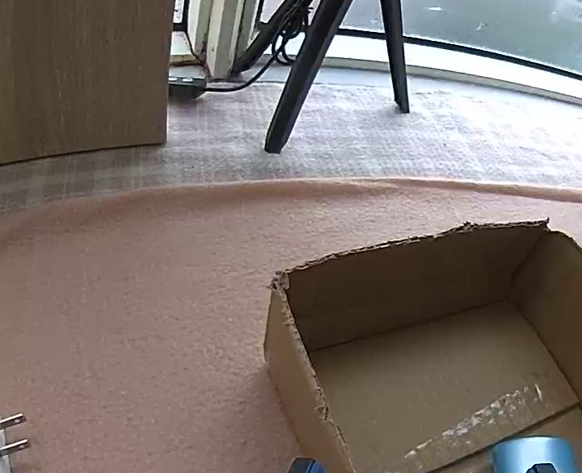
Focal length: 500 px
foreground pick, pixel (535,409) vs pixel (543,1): pixel (535,409)
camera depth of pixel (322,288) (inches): 9
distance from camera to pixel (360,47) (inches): 19
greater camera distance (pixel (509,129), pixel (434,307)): pixel (509,129)
